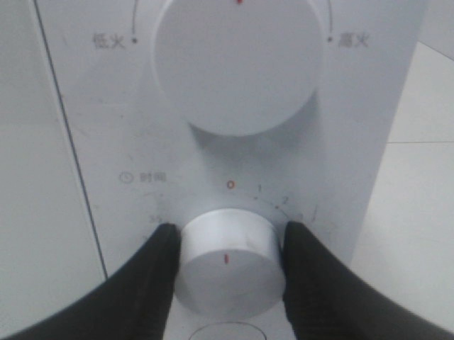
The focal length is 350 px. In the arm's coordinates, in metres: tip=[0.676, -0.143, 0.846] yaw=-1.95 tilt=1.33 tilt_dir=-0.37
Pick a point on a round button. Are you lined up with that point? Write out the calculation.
Round button: pixel (237, 64)
Where the gripper would land if lowered vertically: (227, 248)
Offset right in the image: about 0.003 m
Offset up in the image: about -0.007 m (measured in the arm's xy plane; from this camera angle, the point appears above the landing spot)
Image right, in the arm's axes = (cos(yaw), sin(yaw)) = (cos(-1.95), sin(-1.95)) = (-0.370, -0.929)
Image up, in the arm's axes = (-sin(yaw), cos(yaw)) = (0.929, -0.370)
Move = offset right * image right + offset up * image up = 0.003 * (-0.370, -0.929) + (-0.007) * (0.929, -0.370) = (-0.008, 0.000) m
Goal = tip + move = (0.676, -0.143) + (-0.008, 0.000) = (0.668, -0.143) m
Length of the move = sqrt((-0.008)^2 + 0.000^2) = 0.008 m
Lined up (within 0.02 m)? 0.008 < 0.02, so yes
